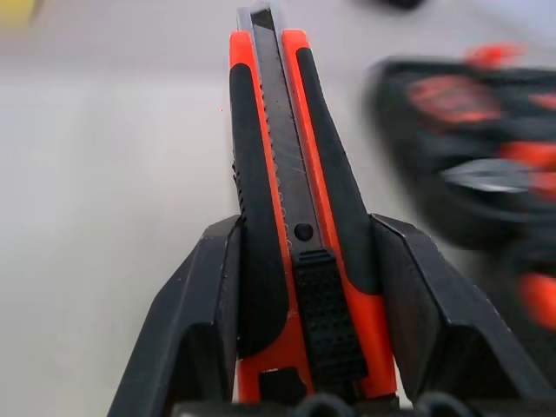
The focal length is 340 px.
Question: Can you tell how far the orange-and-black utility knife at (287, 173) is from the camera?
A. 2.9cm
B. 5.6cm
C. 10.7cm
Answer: C

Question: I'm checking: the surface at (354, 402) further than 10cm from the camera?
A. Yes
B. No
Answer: B

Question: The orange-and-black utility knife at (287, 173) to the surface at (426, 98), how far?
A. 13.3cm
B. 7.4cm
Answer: A

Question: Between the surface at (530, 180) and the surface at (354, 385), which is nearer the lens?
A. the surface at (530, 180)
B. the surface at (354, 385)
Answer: B

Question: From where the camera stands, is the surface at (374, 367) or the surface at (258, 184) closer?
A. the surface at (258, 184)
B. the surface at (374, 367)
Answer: B

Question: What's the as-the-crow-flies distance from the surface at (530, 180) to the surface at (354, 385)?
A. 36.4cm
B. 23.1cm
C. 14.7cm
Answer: C

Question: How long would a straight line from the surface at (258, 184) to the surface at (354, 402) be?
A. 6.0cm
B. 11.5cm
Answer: A

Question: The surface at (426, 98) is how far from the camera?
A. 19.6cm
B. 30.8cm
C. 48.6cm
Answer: A

